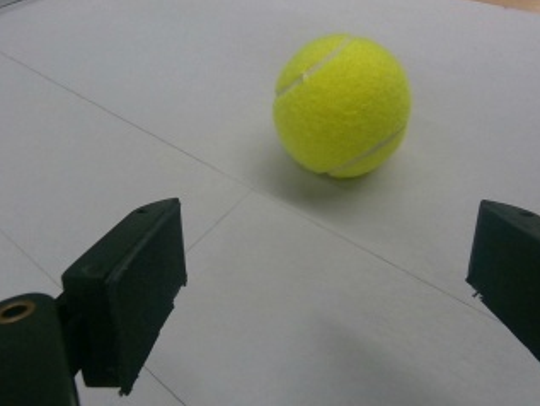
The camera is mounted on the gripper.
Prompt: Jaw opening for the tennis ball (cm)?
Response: about 6 cm

